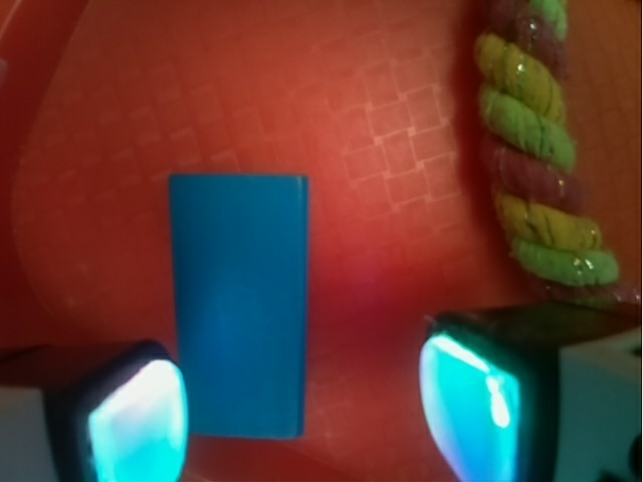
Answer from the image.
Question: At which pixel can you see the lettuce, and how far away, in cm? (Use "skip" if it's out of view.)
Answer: skip

Question: Can the camera see the blue block right now?
Answer: Yes.

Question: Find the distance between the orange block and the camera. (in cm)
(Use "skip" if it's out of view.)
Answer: skip

